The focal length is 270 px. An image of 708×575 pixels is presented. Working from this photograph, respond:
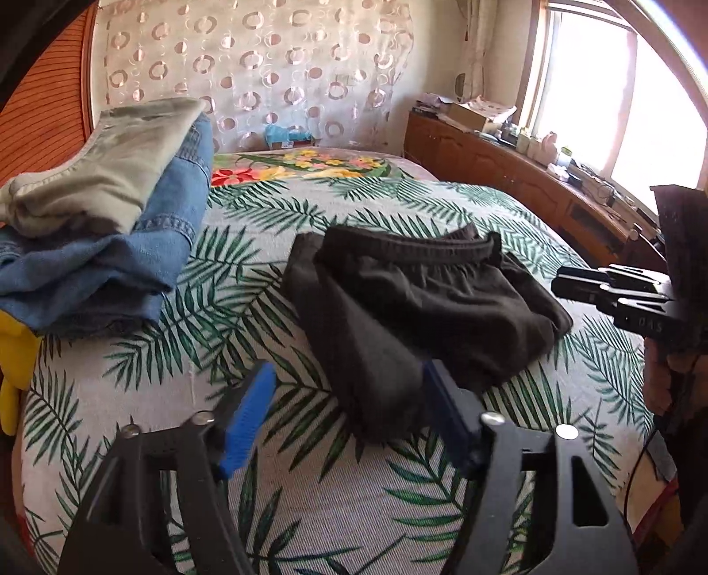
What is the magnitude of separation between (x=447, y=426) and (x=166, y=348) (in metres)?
0.16

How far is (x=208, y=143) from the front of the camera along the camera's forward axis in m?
0.20

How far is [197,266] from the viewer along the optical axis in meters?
0.20

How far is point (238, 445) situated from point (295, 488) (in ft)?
0.19

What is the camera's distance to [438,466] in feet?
0.39

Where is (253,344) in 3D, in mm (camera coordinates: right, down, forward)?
(-56, 28, 157)

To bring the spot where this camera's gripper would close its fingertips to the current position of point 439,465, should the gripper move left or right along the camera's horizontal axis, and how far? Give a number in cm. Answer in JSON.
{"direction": "right", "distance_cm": 4.9}

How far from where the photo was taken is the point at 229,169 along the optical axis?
0.98 meters

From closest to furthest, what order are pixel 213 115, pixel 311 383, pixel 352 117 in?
pixel 311 383 < pixel 213 115 < pixel 352 117

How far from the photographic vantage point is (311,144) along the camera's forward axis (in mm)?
1683

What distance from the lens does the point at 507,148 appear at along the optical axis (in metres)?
1.30

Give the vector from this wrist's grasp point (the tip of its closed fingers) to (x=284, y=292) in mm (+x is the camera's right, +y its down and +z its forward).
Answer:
(-44, -39, 60)

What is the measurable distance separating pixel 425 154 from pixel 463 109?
0.48 metres

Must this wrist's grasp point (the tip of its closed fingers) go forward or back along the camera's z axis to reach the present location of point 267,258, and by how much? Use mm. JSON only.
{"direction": "forward", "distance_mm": 83}

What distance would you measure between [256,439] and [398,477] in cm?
7.3

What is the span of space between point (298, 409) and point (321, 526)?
0.206ft

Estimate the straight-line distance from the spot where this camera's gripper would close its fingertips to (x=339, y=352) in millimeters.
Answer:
12

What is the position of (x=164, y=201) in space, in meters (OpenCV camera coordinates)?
(-0.114, -0.061, 0.137)

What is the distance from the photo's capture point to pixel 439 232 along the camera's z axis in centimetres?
27.8

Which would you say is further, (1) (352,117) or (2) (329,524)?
(1) (352,117)

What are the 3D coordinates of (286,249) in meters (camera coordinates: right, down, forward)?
(-0.050, -0.041, 0.224)

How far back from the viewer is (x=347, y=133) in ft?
5.88

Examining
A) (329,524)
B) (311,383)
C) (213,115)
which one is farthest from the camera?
(213,115)

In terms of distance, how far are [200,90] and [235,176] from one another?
3.447 ft

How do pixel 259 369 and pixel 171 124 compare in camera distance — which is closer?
pixel 259 369

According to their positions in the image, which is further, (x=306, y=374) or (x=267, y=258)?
(x=267, y=258)

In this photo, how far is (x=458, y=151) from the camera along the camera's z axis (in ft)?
4.98
